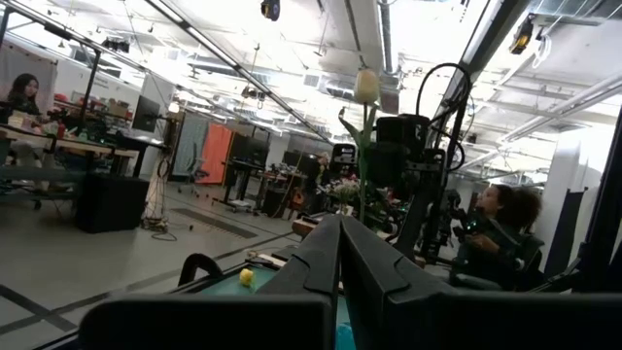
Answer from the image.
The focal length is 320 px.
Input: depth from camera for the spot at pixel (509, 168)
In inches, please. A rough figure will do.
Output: 189in
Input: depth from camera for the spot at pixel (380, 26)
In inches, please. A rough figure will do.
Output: 124in
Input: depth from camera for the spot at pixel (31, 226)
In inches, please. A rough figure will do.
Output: 109in
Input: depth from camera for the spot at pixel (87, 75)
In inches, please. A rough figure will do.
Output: 142in
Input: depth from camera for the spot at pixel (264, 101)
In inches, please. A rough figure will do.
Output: 211in
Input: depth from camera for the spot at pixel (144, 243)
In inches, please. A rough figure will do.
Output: 120in
